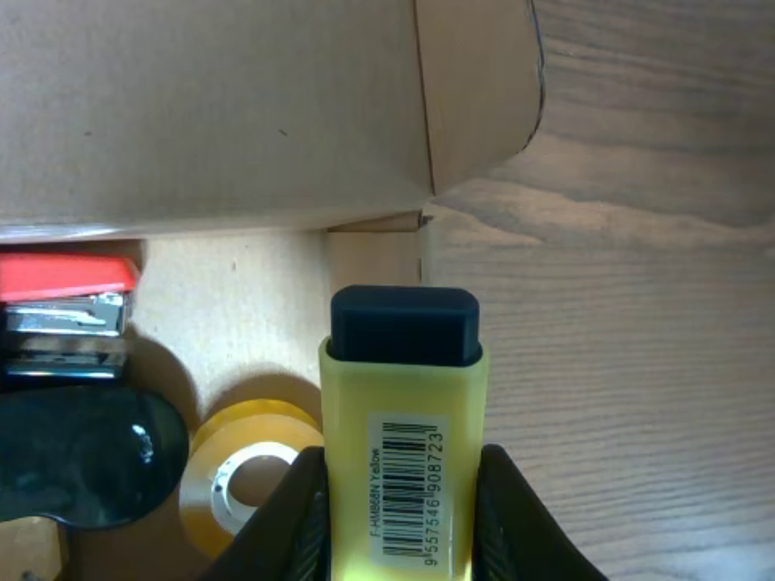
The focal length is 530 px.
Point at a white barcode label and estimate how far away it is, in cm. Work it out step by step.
Location: (410, 543)
Edges: (370, 492), (445, 490)
Span in pixels = sqrt((445 - 370)^2 + (492 - 490)^2) = 75 px
True span ≈ 1.2 cm
Depth = focal length * true span / span in pixels = 530 * 1.2 / 75 = 8.5 cm
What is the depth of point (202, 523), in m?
0.180
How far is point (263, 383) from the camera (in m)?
0.197
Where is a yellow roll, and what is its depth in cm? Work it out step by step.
Location: (244, 434)
Edges: (183, 521), (288, 406)
Span in pixels = sqrt((288 - 183)^2 + (521 - 406)^2) = 156 px
True span ≈ 5.2 cm
Depth = focal length * true span / span in pixels = 530 * 5.2 / 156 = 17.7 cm
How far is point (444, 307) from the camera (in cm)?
7.5
